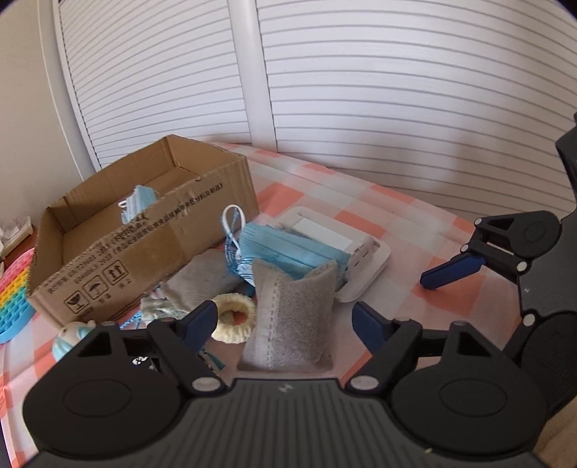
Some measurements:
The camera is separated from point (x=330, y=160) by 18 inches.
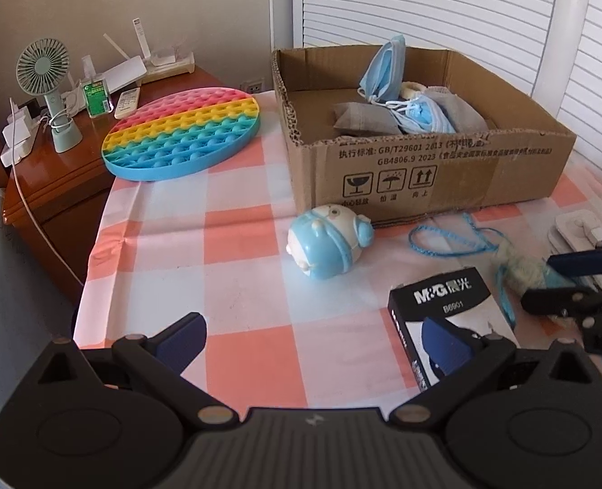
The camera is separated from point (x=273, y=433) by 2 inches.
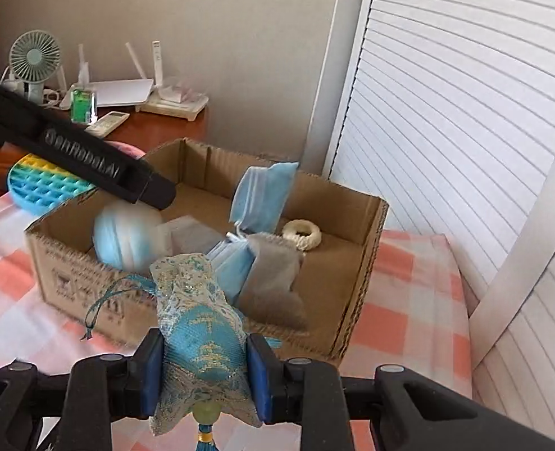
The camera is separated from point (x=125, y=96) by 34 inches.
